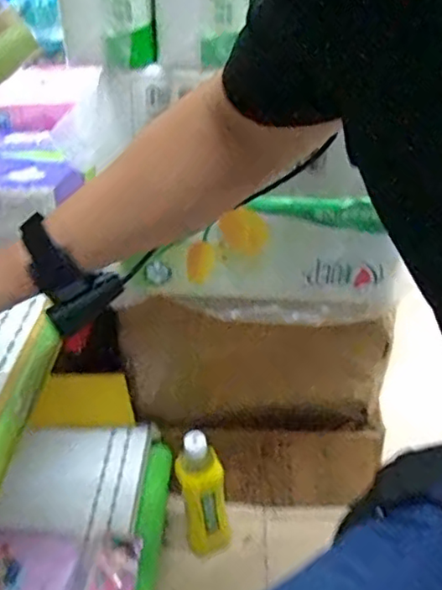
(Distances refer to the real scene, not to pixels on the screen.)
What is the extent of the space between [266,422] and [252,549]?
188 millimetres

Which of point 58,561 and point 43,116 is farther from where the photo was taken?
point 43,116

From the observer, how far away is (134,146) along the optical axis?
472 mm

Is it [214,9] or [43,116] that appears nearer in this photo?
[214,9]

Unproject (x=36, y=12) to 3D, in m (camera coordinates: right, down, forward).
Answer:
(-0.340, -0.522, 1.098)

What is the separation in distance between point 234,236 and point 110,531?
0.407 meters

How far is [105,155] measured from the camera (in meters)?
0.620

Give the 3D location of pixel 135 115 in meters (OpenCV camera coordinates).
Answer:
(-0.087, -0.183, 0.612)

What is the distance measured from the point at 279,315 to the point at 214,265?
0.348ft

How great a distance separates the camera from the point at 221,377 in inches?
35.38

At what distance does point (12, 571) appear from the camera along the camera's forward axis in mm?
705

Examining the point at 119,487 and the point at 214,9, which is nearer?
the point at 214,9

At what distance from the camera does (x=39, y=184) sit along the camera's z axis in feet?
2.428

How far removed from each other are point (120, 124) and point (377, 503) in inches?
17.18

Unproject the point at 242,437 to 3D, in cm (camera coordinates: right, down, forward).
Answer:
(3.3, 21.8, 94.5)

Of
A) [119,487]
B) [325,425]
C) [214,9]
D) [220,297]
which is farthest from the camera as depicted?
[325,425]

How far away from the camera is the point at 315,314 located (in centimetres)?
74.3

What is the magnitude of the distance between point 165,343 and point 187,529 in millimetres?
300

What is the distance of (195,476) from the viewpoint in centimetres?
82.6

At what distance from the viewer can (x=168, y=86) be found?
0.603 meters

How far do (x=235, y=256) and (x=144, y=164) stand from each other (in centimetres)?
25.7

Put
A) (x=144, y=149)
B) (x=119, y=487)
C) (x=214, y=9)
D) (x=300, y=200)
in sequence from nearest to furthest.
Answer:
(x=144, y=149)
(x=214, y=9)
(x=300, y=200)
(x=119, y=487)

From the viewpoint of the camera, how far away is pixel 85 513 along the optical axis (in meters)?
0.799
